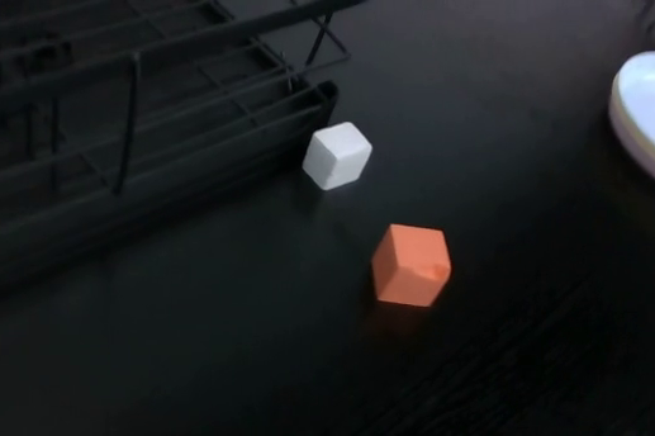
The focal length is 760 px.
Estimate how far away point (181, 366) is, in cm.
42.2
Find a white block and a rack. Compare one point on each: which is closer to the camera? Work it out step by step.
White block: at (338, 151), depth ~ 53.1 cm
Rack: at (27, 142), depth ~ 48.2 cm
Comparison: 48.2 < 53.1
Closer: rack
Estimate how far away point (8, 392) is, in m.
0.388
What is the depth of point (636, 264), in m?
0.588
